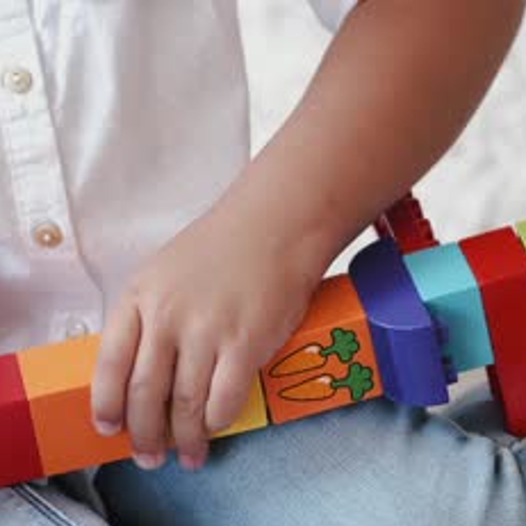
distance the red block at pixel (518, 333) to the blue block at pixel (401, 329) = 3.9 centimeters
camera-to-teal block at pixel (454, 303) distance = 81.4 centimeters
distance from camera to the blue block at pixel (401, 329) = 80.8 centimeters
